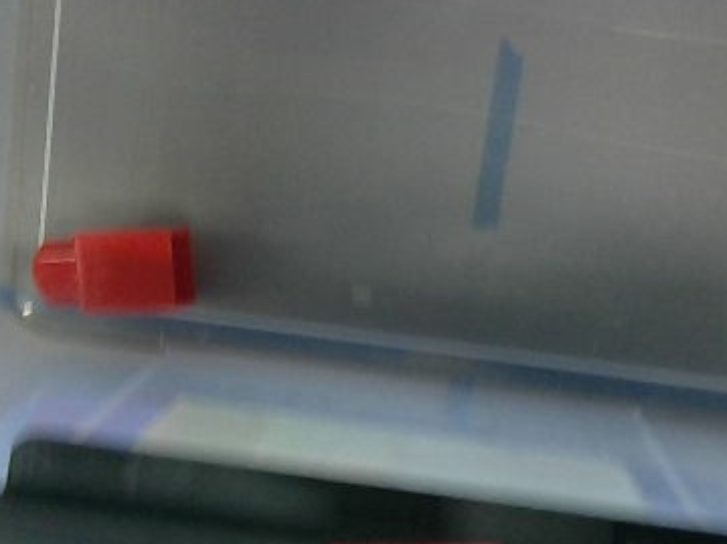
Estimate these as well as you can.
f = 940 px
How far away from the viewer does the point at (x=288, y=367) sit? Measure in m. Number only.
0.378
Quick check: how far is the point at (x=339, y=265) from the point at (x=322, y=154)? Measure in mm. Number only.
44
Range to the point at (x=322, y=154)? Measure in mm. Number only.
373
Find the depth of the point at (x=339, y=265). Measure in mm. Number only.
375
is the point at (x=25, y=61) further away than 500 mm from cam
No.
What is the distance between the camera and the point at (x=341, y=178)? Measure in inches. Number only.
14.7
